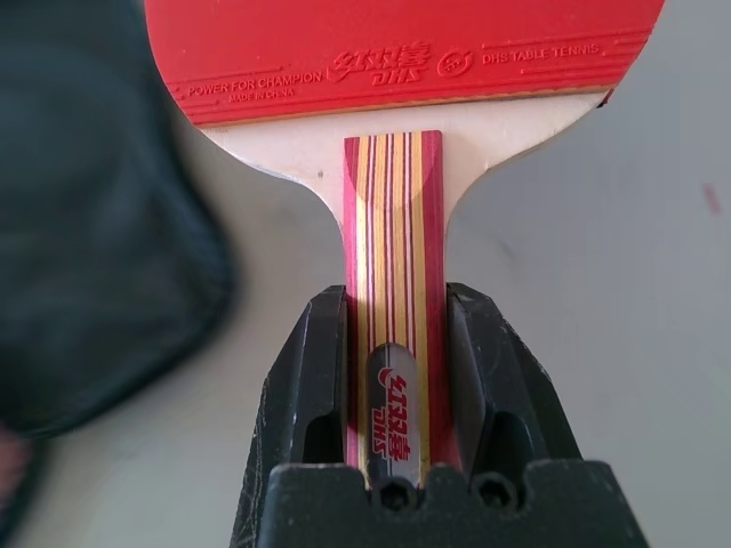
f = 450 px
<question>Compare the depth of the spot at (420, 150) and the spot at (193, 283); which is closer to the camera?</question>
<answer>spot at (420, 150)</answer>
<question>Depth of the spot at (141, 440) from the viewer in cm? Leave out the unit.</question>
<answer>17.5</answer>
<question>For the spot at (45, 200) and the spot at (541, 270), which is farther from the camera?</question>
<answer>spot at (45, 200)</answer>
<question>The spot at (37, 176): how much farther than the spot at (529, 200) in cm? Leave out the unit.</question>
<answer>4.0</answer>
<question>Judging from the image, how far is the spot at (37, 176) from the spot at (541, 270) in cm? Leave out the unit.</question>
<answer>23.1</answer>
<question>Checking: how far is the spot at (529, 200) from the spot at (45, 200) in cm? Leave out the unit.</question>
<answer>21.4</answer>
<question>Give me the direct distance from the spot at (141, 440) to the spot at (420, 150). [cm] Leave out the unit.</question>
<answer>15.4</answer>
